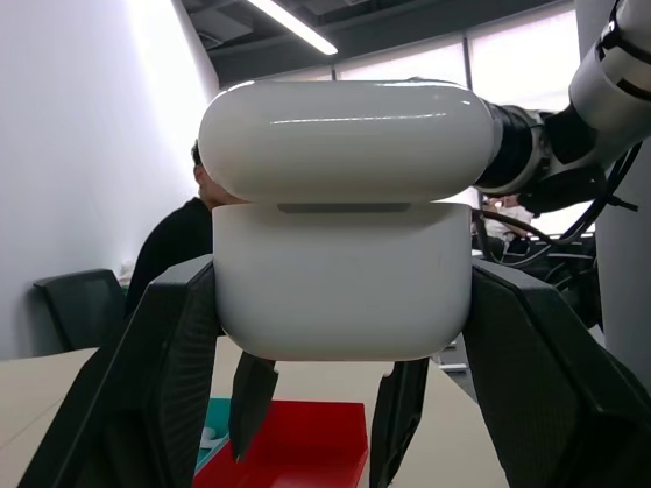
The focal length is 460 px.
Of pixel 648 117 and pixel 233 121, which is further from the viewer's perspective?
pixel 648 117

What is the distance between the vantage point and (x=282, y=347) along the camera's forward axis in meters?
0.09

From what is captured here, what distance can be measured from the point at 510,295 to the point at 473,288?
0.01 m

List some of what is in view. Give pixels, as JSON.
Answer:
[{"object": "seated person", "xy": [175, 253]}, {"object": "office chair", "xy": [80, 311]}]

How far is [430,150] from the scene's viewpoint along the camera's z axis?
0.07 metres

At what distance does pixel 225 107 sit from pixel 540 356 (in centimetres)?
6.3

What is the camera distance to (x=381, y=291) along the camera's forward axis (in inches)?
3.34

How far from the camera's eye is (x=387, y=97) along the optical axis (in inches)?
2.94

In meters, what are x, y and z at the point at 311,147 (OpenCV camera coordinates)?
(-0.002, -0.015, 0.073)

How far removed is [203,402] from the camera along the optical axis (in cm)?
7.8

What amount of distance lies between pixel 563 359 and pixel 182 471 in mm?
58

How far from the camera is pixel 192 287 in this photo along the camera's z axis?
0.08 m

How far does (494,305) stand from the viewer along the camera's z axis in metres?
0.08

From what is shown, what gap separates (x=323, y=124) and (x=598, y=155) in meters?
0.35

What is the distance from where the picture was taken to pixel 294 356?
0.09 m

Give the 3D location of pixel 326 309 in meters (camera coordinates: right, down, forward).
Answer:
(0.000, 0.012, 0.085)

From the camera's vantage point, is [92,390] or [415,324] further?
[415,324]

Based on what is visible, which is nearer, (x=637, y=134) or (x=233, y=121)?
(x=233, y=121)
